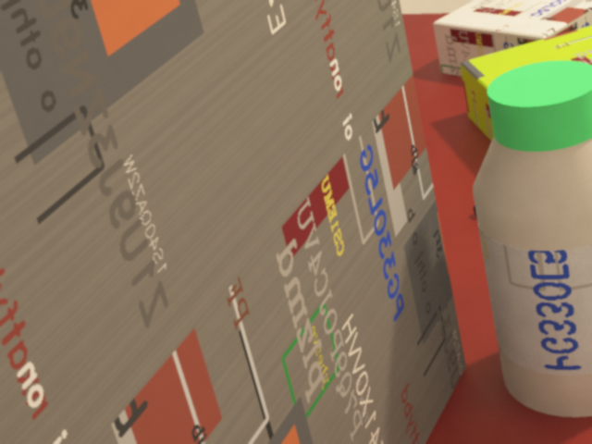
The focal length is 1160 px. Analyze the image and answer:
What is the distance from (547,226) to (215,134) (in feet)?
0.366

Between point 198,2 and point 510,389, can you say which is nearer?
point 198,2

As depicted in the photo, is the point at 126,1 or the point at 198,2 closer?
the point at 126,1

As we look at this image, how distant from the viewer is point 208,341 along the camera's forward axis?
23.3 cm

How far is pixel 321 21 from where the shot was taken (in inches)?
10.69

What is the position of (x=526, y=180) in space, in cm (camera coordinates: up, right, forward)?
(1.1, 6.1, 30.7)

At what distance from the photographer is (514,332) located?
0.331m

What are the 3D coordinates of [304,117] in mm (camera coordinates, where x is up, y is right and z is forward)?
(24, 2, 266)

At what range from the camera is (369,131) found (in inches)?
11.69

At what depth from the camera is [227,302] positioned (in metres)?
0.239

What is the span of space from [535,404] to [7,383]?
0.197 m

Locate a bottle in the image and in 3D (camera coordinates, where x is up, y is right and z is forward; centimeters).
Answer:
(540,233), at (-0.3, 6.5, 30.8)

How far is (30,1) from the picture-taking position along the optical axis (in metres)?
0.184

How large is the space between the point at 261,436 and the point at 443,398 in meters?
0.110

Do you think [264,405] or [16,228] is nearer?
[16,228]

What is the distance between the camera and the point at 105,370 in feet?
0.669

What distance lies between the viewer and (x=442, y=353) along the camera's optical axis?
1.140 ft

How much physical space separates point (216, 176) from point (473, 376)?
0.158 meters
